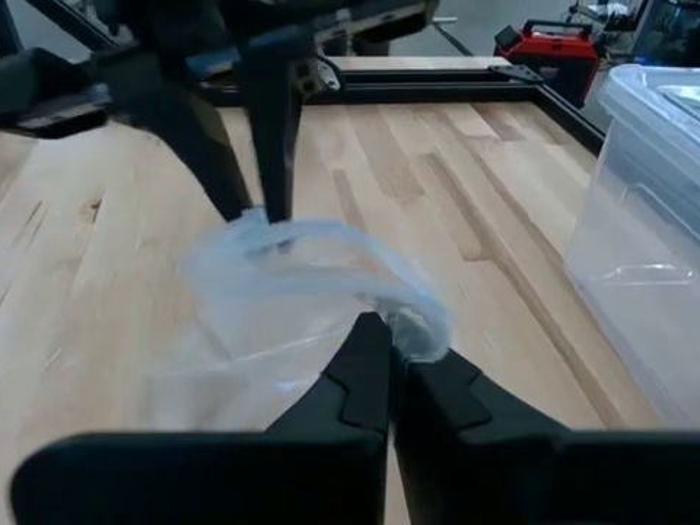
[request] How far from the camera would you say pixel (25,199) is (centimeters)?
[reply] Around 42.4 cm.
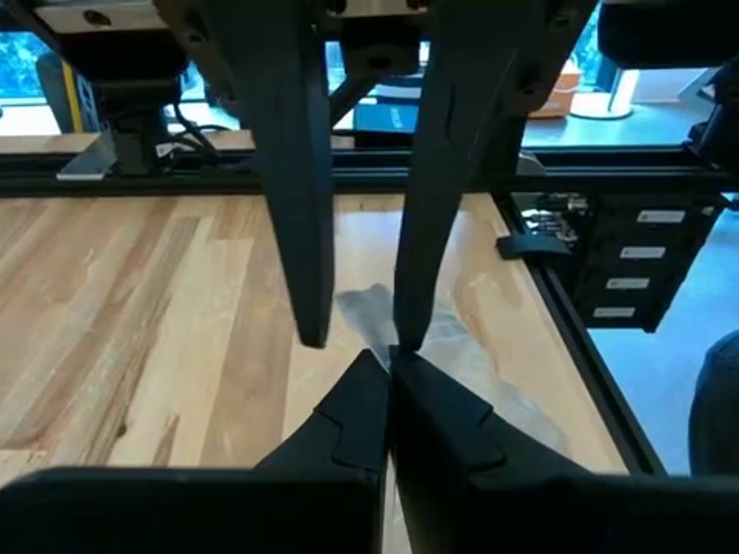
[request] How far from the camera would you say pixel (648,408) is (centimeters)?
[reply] Around 119.8 cm.
